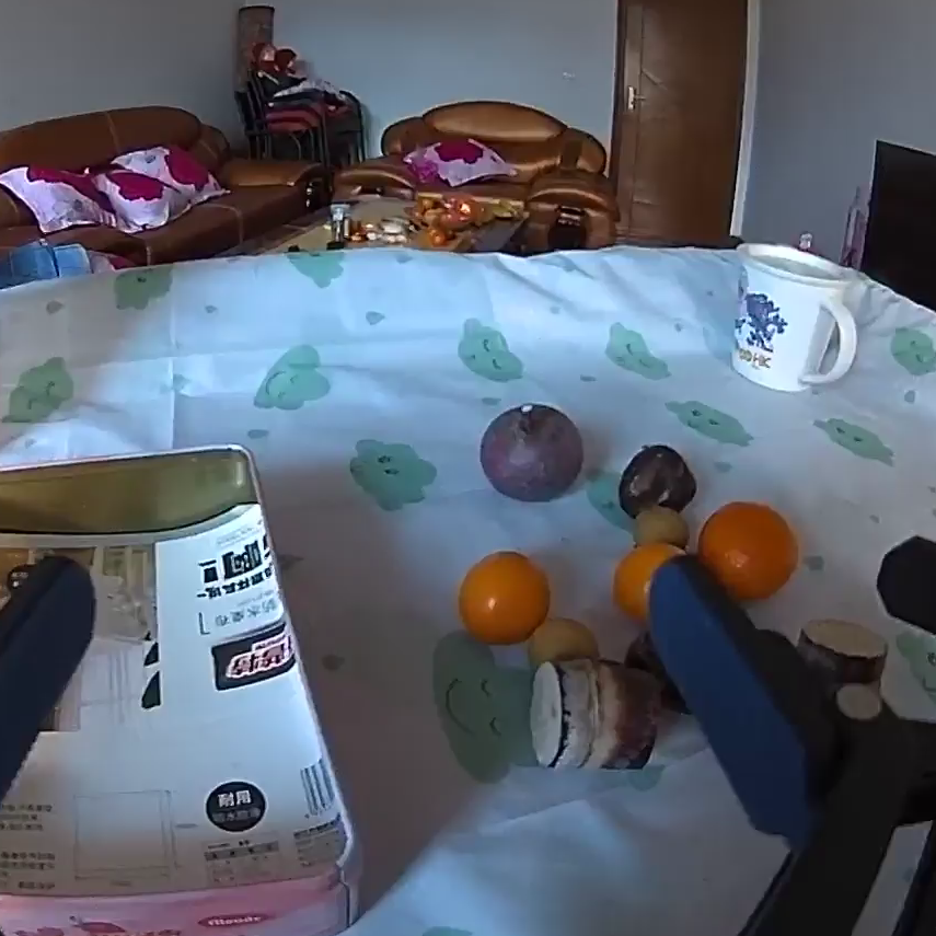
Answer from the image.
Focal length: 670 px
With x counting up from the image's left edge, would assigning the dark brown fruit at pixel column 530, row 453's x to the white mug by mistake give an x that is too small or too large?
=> too small
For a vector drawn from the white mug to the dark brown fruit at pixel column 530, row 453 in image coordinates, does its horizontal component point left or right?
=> left
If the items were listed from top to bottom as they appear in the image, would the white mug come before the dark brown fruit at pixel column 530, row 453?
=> yes
